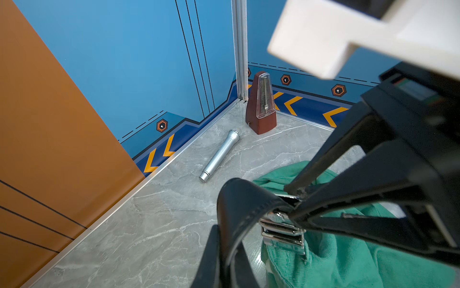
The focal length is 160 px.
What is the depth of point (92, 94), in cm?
38.4
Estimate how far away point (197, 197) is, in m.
0.483
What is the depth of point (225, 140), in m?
0.588
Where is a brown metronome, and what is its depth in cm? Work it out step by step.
Position in the image: (261, 115)
Opposite edges: (256, 73), (262, 133)
Size in pixels = sqrt((262 - 256)**2 + (133 - 73)**2) = 60 px
Physical size ~ 20.7 cm
Distance from the camera = focal length * physical size / size in pixels = 160 * 20.7 / 60 = 55.2 cm
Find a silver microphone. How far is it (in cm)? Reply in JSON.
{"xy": [235, 133], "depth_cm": 59.2}
